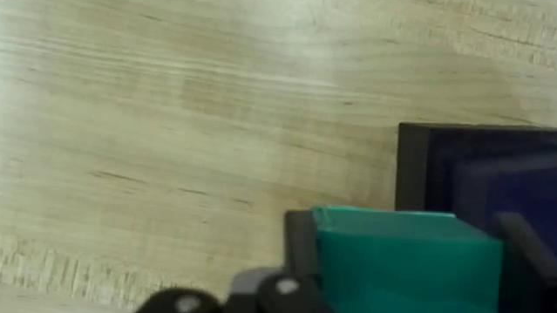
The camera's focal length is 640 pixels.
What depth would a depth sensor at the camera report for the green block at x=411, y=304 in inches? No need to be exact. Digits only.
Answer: 6
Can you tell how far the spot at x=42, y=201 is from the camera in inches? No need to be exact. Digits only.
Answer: 13
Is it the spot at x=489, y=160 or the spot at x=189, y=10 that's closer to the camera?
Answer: spot at x=489, y=160
